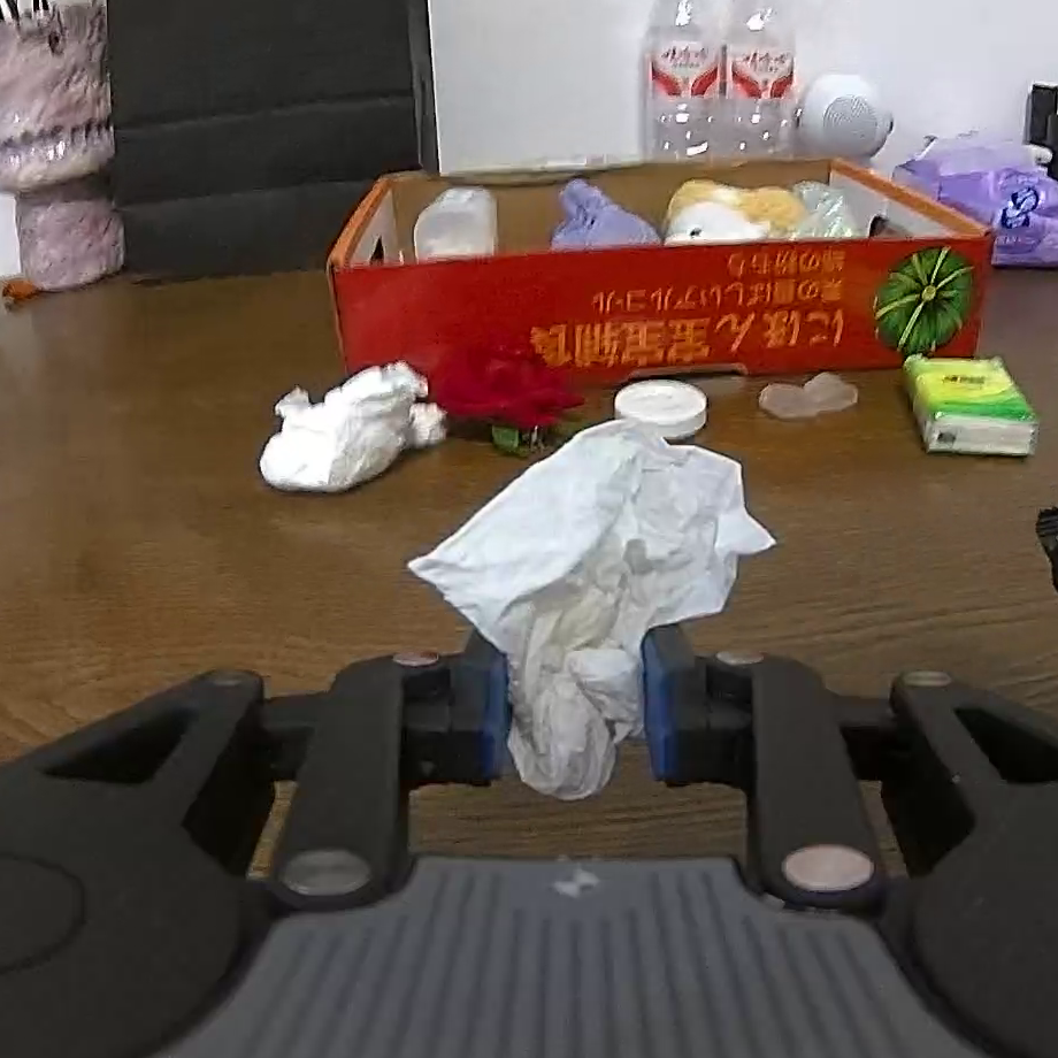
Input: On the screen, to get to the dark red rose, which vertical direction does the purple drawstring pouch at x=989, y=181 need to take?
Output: Down
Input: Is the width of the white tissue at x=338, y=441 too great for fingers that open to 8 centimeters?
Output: No
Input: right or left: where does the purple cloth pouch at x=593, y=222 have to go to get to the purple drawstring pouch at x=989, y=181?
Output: Right
